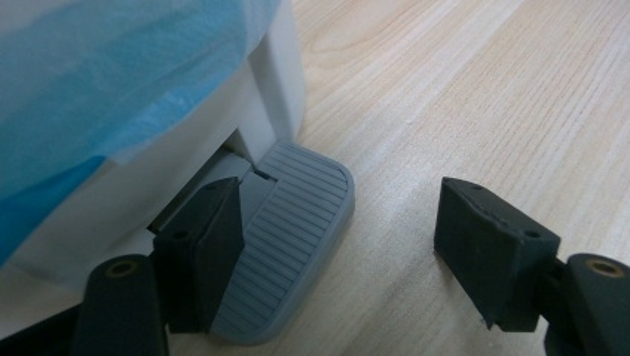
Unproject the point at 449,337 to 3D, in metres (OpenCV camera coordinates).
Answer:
(0.040, 0.047, 0.094)

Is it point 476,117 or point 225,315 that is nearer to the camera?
point 225,315

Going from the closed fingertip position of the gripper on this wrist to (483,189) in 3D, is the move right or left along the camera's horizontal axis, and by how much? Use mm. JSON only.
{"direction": "right", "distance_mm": 35}

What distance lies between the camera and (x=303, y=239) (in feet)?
0.362

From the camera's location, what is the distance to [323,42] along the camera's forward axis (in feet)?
0.574

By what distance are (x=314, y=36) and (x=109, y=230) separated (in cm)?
14.9

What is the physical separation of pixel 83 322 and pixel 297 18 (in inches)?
7.30

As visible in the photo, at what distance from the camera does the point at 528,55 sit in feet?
0.485

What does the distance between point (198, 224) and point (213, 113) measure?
36 mm

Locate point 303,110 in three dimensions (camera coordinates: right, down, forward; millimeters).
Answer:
(-5, -31, 146)

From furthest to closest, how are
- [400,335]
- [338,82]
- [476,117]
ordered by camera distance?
1. [338,82]
2. [476,117]
3. [400,335]

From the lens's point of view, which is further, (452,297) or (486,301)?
(452,297)

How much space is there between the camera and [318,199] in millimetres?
117

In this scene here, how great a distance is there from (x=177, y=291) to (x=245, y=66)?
0.214ft

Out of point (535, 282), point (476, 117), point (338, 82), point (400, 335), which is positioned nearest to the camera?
point (535, 282)

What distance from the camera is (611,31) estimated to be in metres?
0.148

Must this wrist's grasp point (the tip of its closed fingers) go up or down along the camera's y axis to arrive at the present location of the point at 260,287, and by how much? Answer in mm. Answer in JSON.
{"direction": "down", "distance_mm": 28}

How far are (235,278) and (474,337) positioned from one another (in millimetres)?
75

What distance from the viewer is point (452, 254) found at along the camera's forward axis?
8.5 centimetres

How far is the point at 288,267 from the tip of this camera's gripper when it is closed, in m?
0.030

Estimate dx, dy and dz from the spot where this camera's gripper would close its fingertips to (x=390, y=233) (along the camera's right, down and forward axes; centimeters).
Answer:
(1.7, 1.2, 0.0)

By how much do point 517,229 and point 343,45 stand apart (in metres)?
0.136

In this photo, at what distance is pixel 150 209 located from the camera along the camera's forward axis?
0.261ft

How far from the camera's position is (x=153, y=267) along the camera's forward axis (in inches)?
2.61

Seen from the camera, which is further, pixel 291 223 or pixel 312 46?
pixel 312 46

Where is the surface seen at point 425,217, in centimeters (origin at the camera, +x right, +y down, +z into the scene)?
(3.9, 1.4, 11.5)

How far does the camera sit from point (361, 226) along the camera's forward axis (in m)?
0.117
